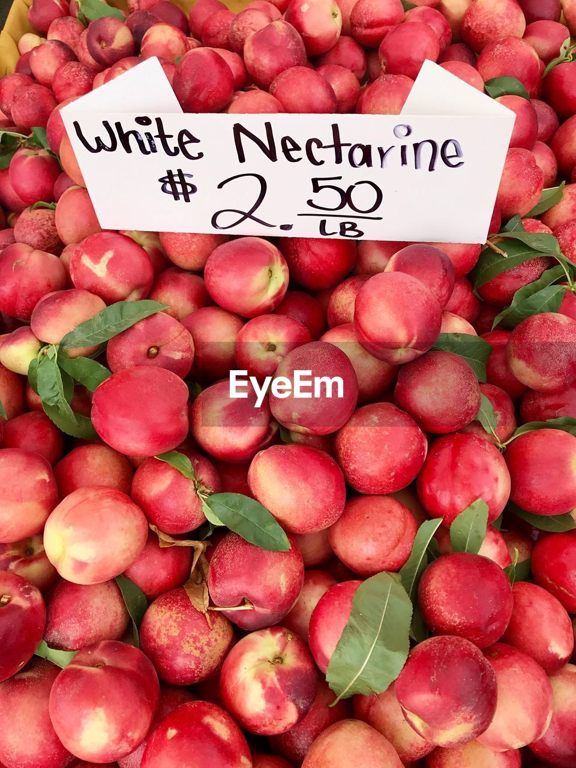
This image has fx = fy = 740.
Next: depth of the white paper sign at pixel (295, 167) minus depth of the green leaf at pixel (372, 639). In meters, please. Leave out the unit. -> 0.107
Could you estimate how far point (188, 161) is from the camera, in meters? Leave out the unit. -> 0.493
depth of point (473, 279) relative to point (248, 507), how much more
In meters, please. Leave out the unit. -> 0.136
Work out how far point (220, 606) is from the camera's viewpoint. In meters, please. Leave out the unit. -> 0.419
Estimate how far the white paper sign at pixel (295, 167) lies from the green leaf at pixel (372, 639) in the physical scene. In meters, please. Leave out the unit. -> 0.296
